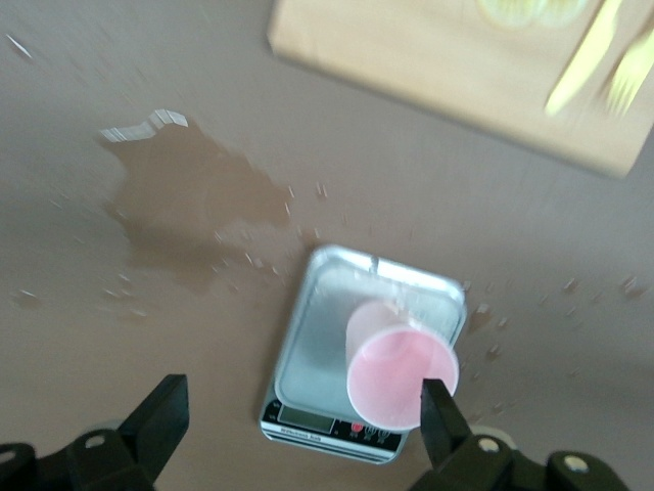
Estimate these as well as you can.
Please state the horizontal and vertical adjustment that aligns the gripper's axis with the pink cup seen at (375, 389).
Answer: right 41 millimetres and down 40 millimetres
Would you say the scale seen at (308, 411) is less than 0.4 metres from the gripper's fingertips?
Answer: yes
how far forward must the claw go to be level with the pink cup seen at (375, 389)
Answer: around 98 millimetres
